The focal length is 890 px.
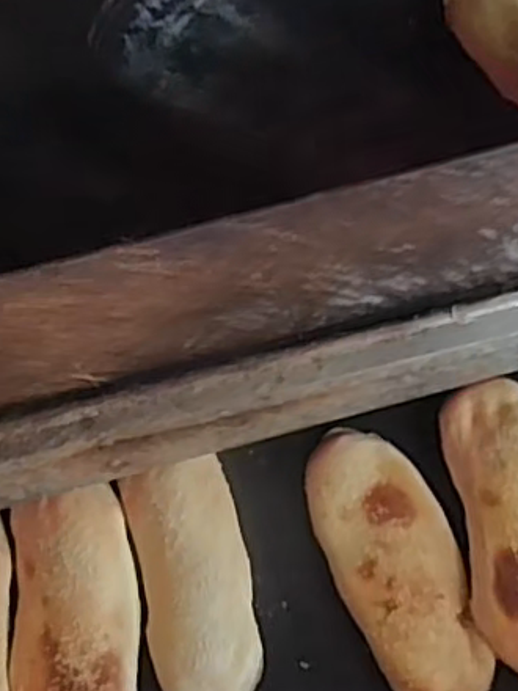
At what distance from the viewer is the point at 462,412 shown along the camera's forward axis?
640 mm

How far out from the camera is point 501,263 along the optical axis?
1.642ft

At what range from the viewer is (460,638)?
59.6 cm

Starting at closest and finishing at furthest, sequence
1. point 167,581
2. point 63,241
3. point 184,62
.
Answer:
point 184,62 < point 63,241 < point 167,581

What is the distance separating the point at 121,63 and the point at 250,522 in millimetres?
339

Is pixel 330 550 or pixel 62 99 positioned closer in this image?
pixel 62 99

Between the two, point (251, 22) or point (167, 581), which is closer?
point (251, 22)

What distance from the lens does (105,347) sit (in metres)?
0.43

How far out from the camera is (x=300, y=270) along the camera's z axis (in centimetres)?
41.4

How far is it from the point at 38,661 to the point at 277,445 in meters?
0.23

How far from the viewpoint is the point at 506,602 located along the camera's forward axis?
58.9 cm

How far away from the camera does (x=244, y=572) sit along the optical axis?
605 millimetres

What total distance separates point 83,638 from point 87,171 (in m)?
0.31

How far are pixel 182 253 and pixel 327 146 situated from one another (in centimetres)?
15.8

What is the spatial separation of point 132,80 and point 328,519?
33.6 centimetres

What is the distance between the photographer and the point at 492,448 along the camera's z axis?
2.035ft

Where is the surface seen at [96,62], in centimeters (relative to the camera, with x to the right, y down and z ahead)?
(-7.0, -11.9, 39.3)

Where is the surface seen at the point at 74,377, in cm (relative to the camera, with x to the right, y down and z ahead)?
(-9.7, 1.7, 46.3)

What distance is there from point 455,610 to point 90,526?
0.836ft

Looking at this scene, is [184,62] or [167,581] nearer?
[184,62]

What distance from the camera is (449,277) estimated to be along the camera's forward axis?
494 millimetres

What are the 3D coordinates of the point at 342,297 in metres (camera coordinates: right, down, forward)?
(0.042, -0.023, 0.474)

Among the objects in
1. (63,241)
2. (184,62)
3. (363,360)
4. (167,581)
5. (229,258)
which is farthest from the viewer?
(167,581)
